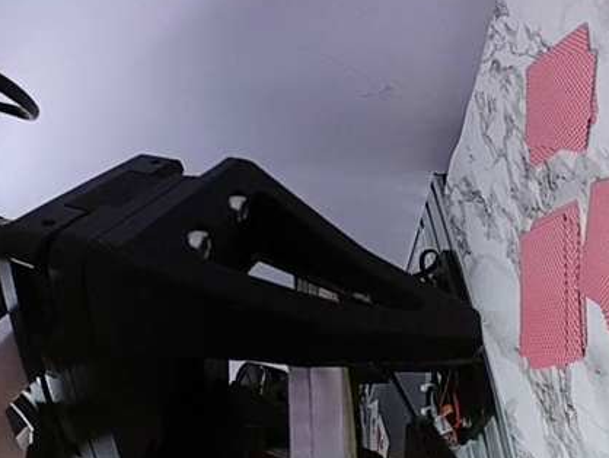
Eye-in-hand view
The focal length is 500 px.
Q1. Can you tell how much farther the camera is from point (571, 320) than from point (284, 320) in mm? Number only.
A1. 175

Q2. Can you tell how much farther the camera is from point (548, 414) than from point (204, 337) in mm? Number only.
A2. 189

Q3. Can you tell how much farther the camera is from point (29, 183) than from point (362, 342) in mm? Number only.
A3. 518

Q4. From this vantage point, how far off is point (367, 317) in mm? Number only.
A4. 100

